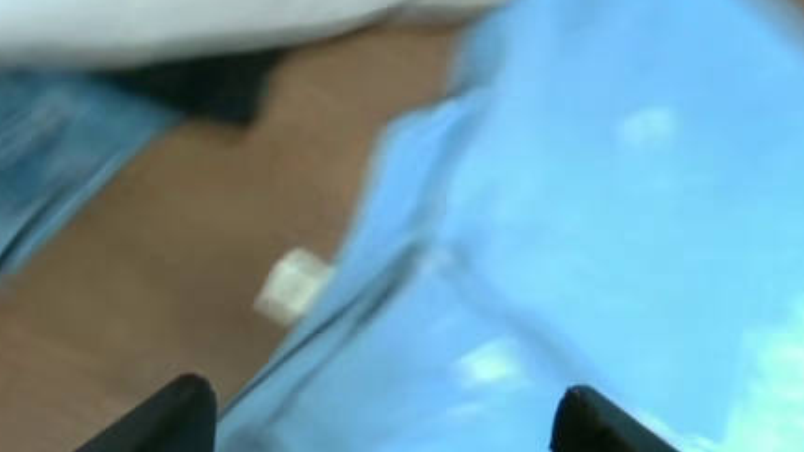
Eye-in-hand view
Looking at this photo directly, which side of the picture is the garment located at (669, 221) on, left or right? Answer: Right
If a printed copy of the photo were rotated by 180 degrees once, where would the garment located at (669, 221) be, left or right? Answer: Left
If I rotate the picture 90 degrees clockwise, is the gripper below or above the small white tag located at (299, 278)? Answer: Below
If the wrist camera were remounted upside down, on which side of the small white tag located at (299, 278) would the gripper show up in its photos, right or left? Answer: Left
